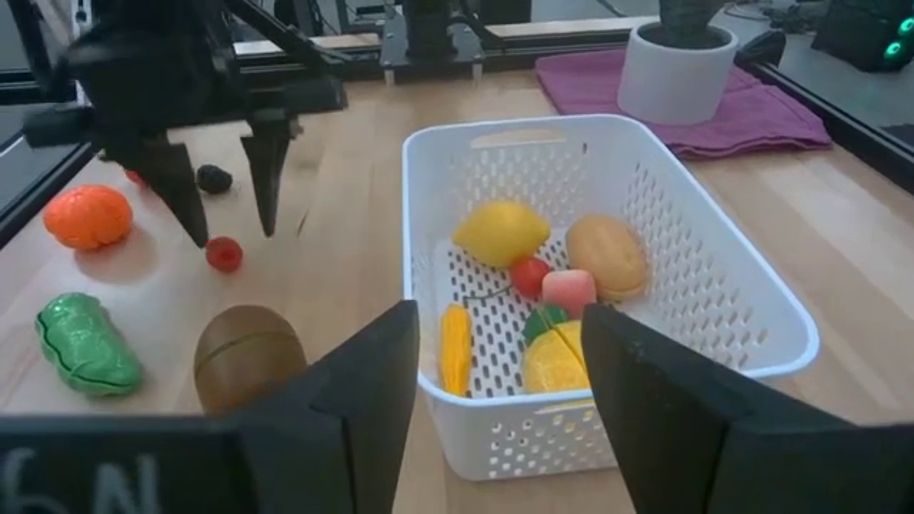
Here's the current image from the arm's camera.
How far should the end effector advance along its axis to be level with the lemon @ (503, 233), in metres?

approximately 0.185 metres

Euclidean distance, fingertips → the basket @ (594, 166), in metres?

approximately 0.232 metres

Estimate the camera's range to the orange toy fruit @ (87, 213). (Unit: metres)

approximately 0.337 metres

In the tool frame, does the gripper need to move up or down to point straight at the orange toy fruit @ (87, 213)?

down

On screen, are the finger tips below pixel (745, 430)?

no

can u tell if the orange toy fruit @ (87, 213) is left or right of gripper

left

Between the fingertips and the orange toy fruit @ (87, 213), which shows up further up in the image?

the orange toy fruit @ (87, 213)

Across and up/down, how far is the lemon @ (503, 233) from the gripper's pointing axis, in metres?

0.019 metres right and 0.036 metres down

